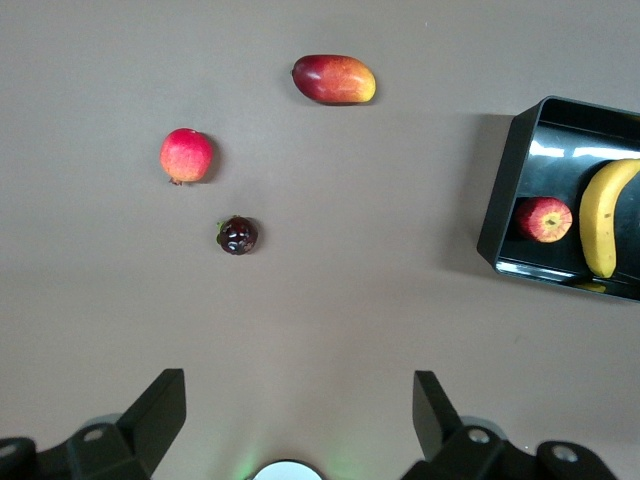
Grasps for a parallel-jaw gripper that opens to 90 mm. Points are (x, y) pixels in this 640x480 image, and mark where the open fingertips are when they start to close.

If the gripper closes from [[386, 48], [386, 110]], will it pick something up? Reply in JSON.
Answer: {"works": false, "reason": "misses"}

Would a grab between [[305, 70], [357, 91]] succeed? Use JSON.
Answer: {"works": false, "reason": "too_narrow"}

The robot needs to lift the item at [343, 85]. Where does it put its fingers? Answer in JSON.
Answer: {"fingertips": [[333, 110], [334, 50]]}

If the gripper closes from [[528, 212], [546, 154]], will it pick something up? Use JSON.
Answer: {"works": false, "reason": "finger_hits_object"}

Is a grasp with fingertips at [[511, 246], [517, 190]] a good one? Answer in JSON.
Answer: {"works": false, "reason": "slips"}

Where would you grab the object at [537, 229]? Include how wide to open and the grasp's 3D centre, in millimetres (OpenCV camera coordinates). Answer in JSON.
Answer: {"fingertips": [[528, 245], [548, 190]], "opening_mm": 87, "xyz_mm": [327, -39, 585]}

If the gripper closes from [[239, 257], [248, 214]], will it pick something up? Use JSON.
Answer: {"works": true}

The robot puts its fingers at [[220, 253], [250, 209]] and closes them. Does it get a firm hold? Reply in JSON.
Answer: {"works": true}

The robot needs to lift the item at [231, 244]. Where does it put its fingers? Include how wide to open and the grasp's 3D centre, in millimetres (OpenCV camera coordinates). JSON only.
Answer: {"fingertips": [[225, 214], [253, 255]], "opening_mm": 79, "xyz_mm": [-135, -15, 626]}

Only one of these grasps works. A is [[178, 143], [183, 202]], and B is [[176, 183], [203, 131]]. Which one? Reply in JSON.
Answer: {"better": "B", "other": "finger_hits_object"}

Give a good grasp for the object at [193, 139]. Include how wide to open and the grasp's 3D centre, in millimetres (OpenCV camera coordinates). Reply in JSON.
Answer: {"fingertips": [[188, 185], [189, 125]], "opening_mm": 90, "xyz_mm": [-204, -134, 588]}

